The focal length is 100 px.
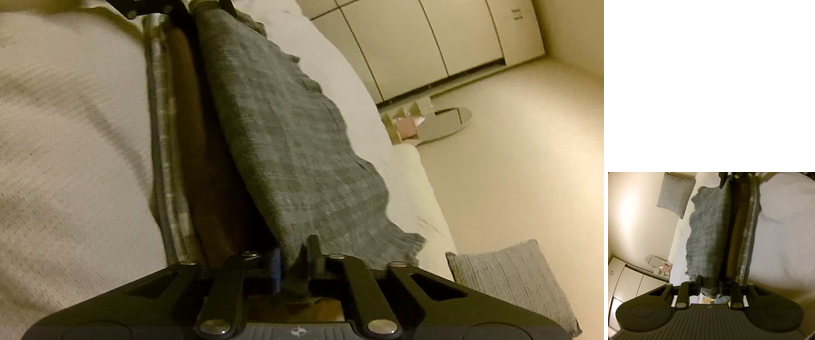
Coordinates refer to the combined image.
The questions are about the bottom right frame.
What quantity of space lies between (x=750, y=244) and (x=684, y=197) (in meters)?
0.80

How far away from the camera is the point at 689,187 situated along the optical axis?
0.64 metres

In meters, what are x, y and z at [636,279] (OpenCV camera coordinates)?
(-1.553, 0.509, 1.481)

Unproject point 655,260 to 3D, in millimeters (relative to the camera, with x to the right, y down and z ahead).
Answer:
(-961, 94, 1443)

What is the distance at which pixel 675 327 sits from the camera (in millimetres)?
39

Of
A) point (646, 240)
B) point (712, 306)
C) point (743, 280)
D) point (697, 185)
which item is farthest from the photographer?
point (646, 240)

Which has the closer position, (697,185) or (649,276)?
(697,185)

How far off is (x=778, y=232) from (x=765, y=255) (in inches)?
1.26

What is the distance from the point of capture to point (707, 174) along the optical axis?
527mm

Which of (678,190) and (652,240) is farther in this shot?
(652,240)

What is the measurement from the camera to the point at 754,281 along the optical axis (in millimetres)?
106

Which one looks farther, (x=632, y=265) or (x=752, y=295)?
(x=632, y=265)

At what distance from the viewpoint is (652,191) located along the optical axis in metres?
0.72

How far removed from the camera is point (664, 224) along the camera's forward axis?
1.01 metres

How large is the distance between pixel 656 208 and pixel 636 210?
35.6 cm

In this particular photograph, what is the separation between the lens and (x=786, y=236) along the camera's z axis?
0.248 feet

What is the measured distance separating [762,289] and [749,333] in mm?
53

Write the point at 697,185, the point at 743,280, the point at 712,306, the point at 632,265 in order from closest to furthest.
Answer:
the point at 712,306 < the point at 743,280 < the point at 697,185 < the point at 632,265

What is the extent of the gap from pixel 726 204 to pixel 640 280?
2115 mm

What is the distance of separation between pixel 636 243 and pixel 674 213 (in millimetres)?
914

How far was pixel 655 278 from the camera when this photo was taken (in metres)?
1.72

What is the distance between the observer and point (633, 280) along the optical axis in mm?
1429

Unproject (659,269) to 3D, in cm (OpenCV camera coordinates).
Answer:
(-98.2, 27.3, 159.2)
